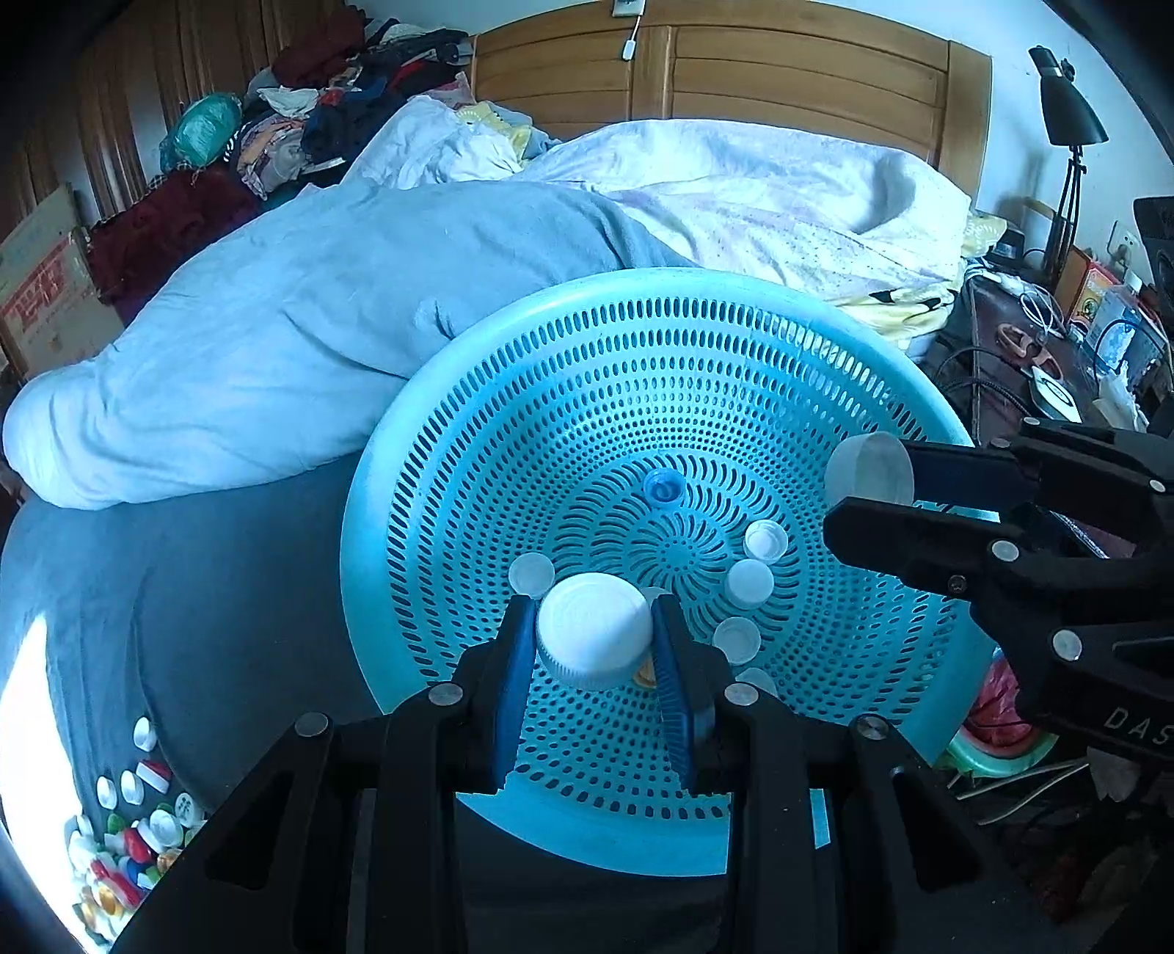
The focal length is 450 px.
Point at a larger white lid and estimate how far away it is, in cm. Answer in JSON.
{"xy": [870, 470], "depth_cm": 10.8}
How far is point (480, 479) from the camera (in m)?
0.31
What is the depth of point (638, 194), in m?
0.47
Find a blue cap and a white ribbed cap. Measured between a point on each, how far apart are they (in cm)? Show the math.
Blue cap: at (665, 489), depth ≈ 33.5 cm
White ribbed cap: at (595, 635), depth ≈ 11.2 cm
Gap across the image ≈ 7.0 cm
Depth gap = 33.5 − 11.2 = 22.3 cm
Total distance = √(gap across the image² + depth gap²) = √(7.0² + 22.3²) = 23.4 cm
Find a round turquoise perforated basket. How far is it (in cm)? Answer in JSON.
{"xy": [514, 346], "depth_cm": 30.3}
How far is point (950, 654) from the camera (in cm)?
15.3
